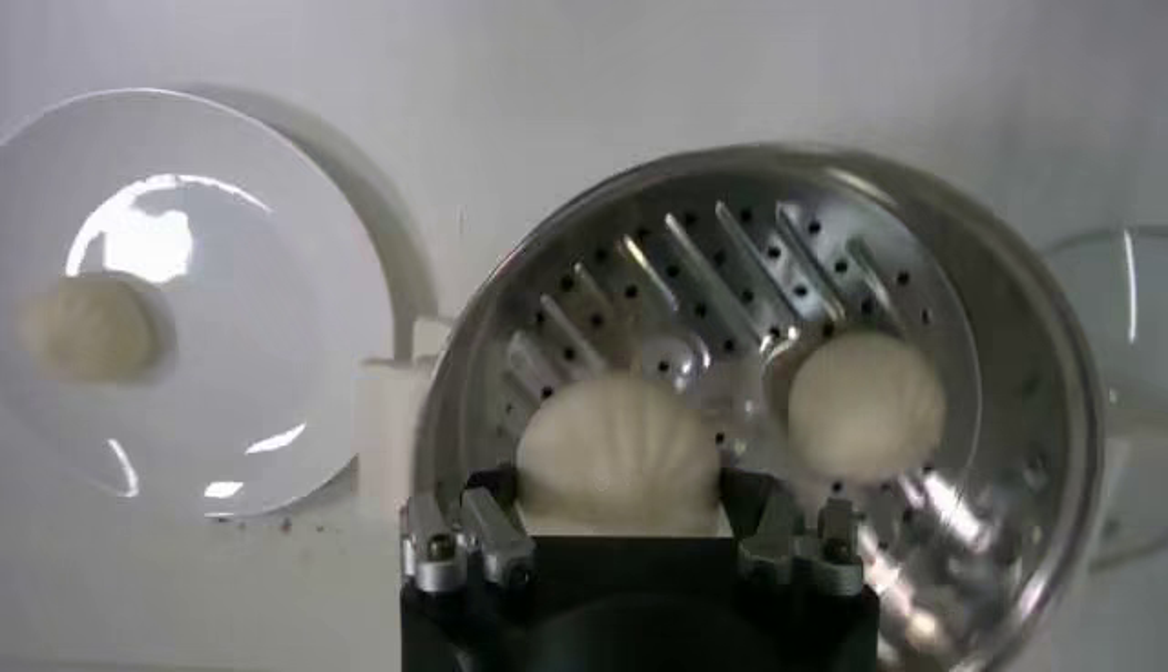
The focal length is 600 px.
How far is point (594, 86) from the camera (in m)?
0.419
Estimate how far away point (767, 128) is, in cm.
42.8
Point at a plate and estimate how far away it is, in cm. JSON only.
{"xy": [159, 192], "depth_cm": 43.1}
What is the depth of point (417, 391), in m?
0.263
